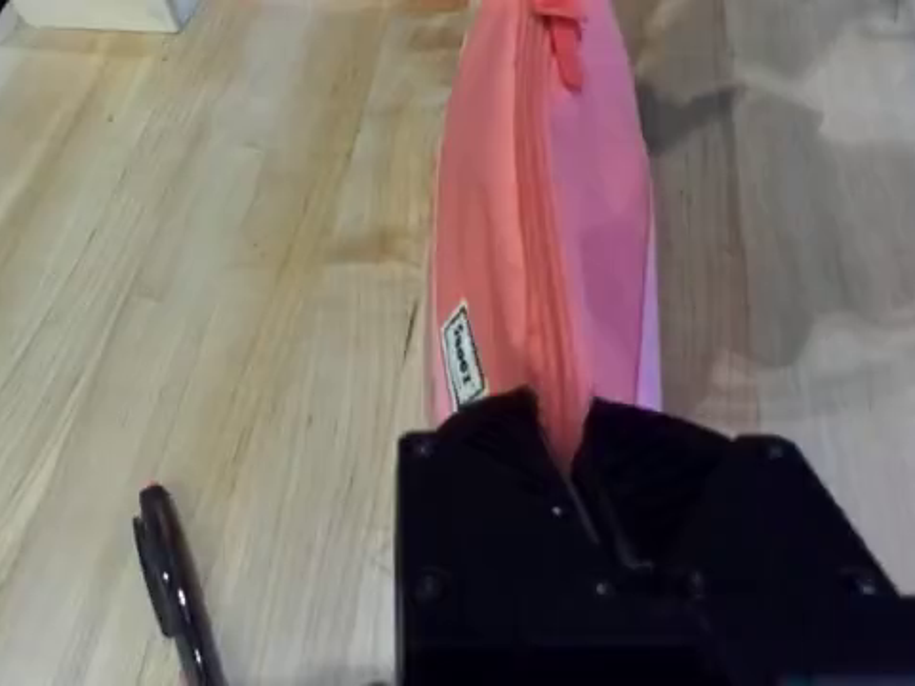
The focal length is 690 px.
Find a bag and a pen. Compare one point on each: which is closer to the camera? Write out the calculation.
Bag: at (546, 248), depth: about 20.2 cm
Pen: at (172, 584), depth: about 24.8 cm
Comparison: 20.2 < 24.8
Closer to the camera: bag
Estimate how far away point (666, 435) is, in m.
0.153
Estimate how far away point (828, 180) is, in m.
0.306
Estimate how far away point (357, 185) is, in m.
0.342
